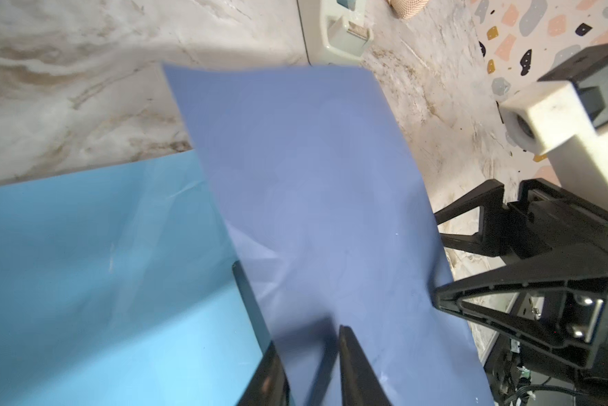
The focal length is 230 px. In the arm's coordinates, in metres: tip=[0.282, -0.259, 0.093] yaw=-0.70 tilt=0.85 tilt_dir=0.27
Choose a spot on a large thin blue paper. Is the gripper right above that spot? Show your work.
Large thin blue paper: at (313, 174)
Where the gripper would land: (312, 345)
Gap right in the image ~ -0.004 m
Gap up in the image ~ 0.064 m
Image right, in the arm's axes = (cos(yaw), sin(yaw)) = (cos(-0.70), sin(-0.70)) = (0.765, -0.644)
Image up, in the arm's axes = (-sin(yaw), cos(yaw)) = (0.644, 0.765)
Move = gap right * image right + gap up * image up = -0.004 * (0.765, -0.644) + 0.064 * (0.644, 0.765) = (0.038, 0.052) m
Target = tip + move = (0.282, -0.259) + (0.038, 0.052) = (0.320, -0.207) m
Distance to move = sqrt(0.038**2 + 0.052**2) = 0.064 m
Lined up (within 0.02 m)? 0.064 >= 0.02, so no
